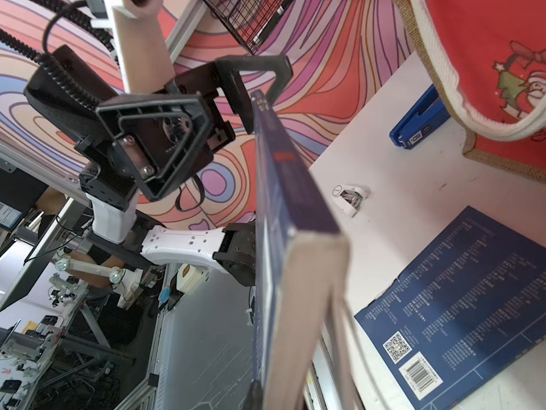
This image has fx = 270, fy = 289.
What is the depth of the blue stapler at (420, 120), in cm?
41.7
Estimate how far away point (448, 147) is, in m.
0.399
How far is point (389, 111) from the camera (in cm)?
54.8
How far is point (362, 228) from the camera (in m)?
0.449
